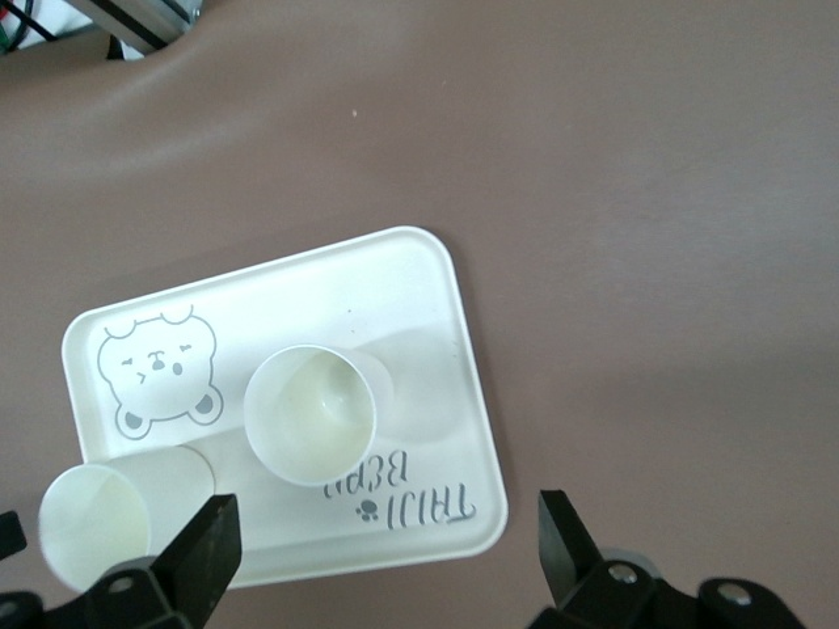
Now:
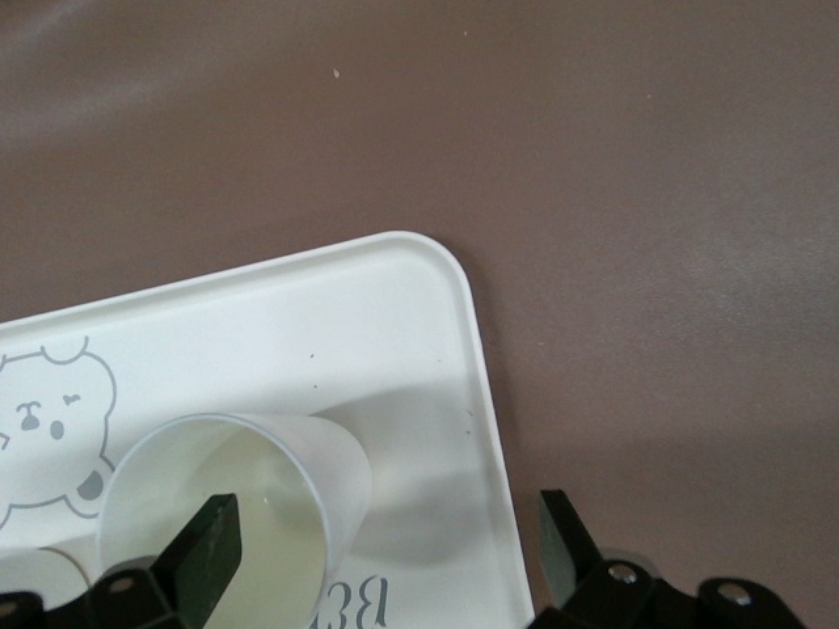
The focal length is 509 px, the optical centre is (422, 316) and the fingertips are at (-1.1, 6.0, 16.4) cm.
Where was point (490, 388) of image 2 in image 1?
[468, 327]
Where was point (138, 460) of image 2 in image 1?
[258, 381]
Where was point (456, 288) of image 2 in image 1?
[443, 263]
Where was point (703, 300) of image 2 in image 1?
[604, 264]
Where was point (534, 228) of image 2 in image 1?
[494, 219]
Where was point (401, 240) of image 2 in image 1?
[404, 232]
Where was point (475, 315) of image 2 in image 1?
[456, 280]
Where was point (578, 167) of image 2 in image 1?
[523, 175]
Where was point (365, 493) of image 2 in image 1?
[389, 397]
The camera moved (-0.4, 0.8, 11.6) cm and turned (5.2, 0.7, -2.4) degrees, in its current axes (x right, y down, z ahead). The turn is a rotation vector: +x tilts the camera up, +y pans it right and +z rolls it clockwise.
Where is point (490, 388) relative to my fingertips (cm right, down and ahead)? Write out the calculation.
In image 1: (468, 327)
Lens distortion: small
Corrected for the turn = (468, 327) rotated by (-5.2, -0.7, 2.4) degrees = (461, 375)
Shift in x = 461 - 490 = -29 px
Pixels from centre = 461 - 422 = 39 px
Depth = (focal length × move right - pixels from centre × move ahead) / shift = (509 × (-0.4) - 39 × 11.6) / (-29) = (-203.6 - 452.4) / (-29) = -656 / (-29) = 22.6 cm
Right of the camera = (x - centre x) × depth / focal length = (490 - 422) × 22.6 / 509 = 3.0 cm
Down from the camera = (y - centre y) × depth / focal length = (388 - 316) × 22.6 / 509 = 3.2 cm
Offset = (right, down, depth) - fingertips = (3.0, 3.2, 22.6) - (-1.1, 6.0, 16.4) = (4.1, -2.8, 6.2) cm
Between the fingers? no
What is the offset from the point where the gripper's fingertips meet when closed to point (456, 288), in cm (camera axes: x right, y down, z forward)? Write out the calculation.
In image 1: (443, 263)
Lens distortion: small
Corrected for the turn = (443, 263) rotated by (-5.2, -0.7, 2.4) degrees = (438, 310)
Shift in y = 310 - 288 = 22 px
Pixels from centre = 310 - 316 = -6 px
Depth = (focal length × move down - pixels from centre × move ahead) / shift = (509 × 0.8 - (-6) × 11.6) / 22 = (407.2 - (-69.6)) / 22 = 476.8 / 22 = 21.7 cm
Right of the camera = (x - centre x) × depth / focal length = (456 - 422) × 21.7 / 509 = 1.4 cm
Down from the camera = (y - centre y) × depth / focal length = (288 - 316) × 21.7 / 509 = -1.2 cm
Offset = (right, down, depth) - fingertips = (1.4, -1.2, 21.7) - (-1.1, 6.0, 16.4) = (2.5, -7.2, 5.3) cm
Between the fingers? no
